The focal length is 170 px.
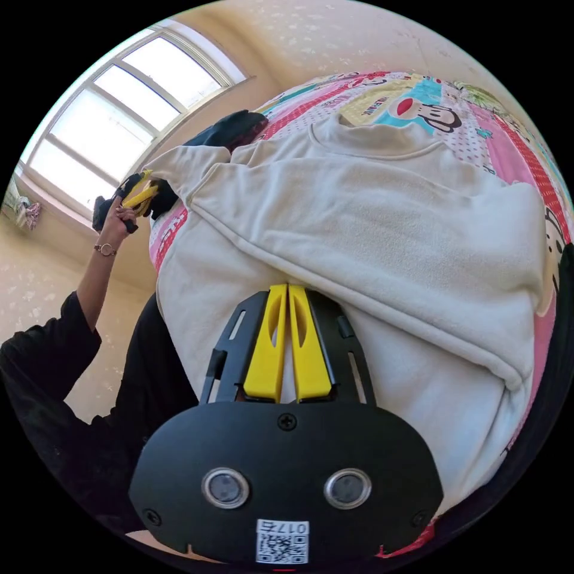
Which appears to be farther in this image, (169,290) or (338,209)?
(169,290)

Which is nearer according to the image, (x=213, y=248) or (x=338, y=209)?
(x=338, y=209)

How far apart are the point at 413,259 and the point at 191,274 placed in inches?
9.27

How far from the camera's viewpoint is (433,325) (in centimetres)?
7.4

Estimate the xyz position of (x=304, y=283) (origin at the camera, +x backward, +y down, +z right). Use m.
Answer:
(-0.123, -0.008, 0.012)

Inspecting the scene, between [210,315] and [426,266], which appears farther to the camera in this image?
[210,315]

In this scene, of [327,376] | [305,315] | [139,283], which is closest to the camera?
[327,376]

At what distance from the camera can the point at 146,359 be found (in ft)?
0.78

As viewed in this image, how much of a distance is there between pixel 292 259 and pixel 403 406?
0.422ft

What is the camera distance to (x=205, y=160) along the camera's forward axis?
28.1 centimetres

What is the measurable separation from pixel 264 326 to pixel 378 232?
0.336 ft

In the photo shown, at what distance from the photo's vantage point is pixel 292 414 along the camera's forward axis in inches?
1.83

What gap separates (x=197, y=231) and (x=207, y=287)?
0.11 metres

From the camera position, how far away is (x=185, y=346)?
0.17 meters

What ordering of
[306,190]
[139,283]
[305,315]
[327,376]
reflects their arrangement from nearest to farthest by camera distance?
[327,376] < [305,315] < [306,190] < [139,283]

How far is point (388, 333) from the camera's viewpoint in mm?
89

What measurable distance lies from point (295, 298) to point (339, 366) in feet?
0.18

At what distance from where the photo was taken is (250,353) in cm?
7.4

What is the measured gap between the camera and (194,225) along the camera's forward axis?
0.23m

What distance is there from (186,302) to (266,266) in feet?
0.39

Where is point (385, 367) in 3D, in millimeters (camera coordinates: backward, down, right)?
(-83, 43, 57)

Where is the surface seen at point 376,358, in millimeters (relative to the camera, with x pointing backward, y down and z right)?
(-88, 38, 53)

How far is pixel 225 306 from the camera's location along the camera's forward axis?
5.99 inches
